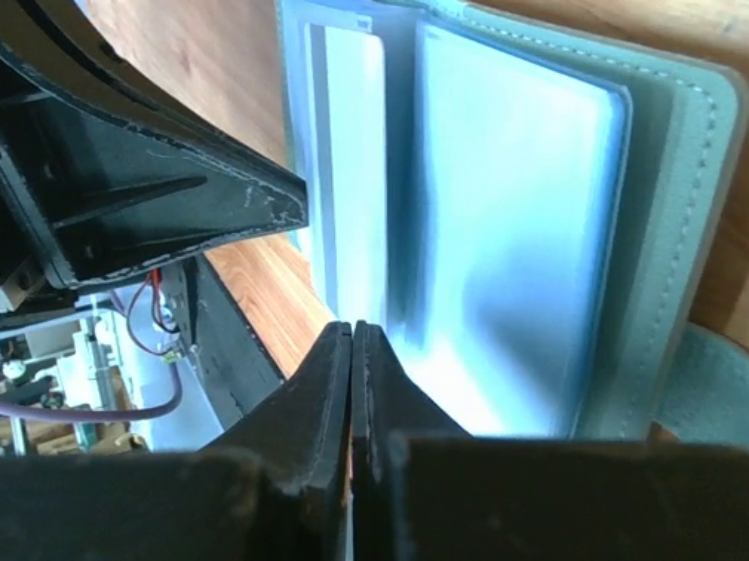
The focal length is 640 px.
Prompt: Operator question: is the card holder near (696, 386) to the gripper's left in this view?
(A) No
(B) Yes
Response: A

